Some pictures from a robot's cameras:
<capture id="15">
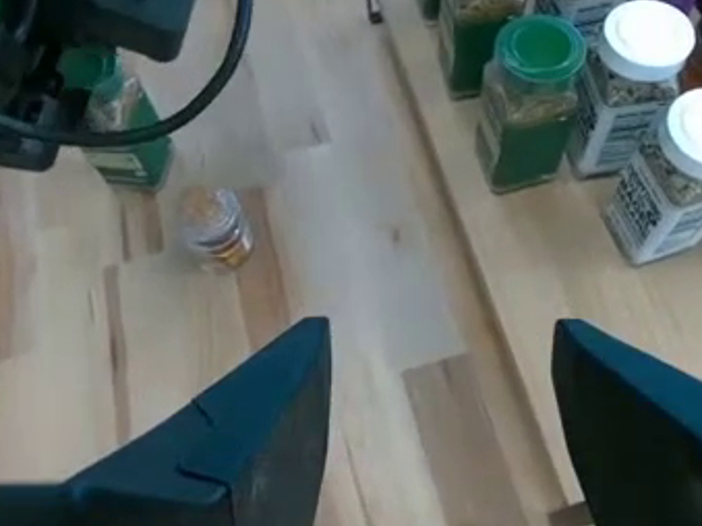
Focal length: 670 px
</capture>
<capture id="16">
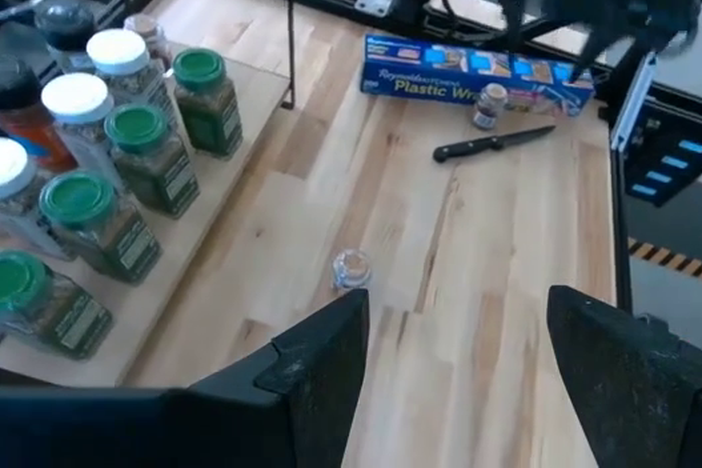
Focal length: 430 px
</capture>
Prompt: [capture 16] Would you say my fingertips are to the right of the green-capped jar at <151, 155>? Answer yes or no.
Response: yes

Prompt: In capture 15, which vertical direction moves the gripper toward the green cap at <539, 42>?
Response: up

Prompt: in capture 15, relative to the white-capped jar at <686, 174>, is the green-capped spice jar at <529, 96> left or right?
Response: left

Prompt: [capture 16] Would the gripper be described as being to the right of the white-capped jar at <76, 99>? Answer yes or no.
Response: yes

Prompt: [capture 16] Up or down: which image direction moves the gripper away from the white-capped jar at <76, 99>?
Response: down

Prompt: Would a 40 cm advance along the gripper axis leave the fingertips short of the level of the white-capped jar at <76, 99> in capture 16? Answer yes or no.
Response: no

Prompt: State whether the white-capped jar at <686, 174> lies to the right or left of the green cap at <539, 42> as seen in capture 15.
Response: right

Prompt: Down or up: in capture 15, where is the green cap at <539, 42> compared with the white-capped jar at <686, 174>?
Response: up

